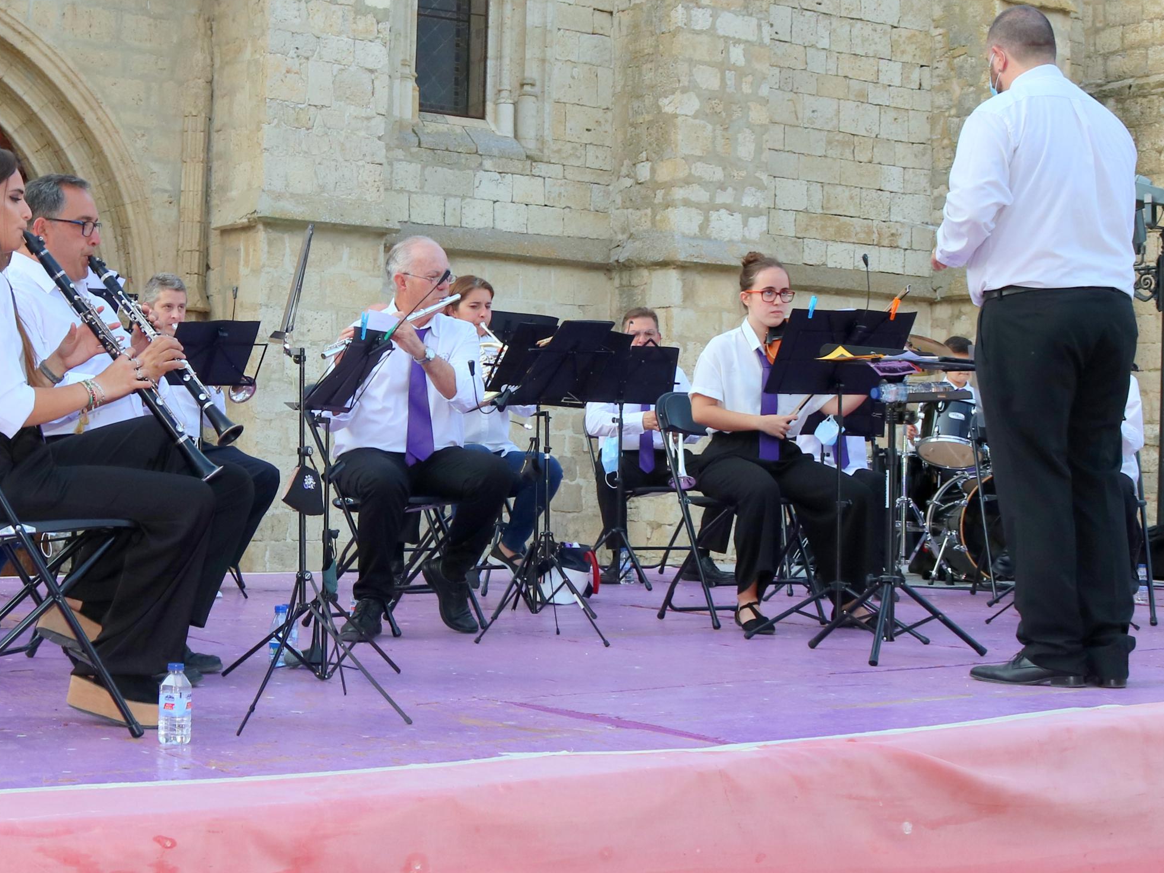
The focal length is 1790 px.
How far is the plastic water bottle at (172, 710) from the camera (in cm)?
442.6
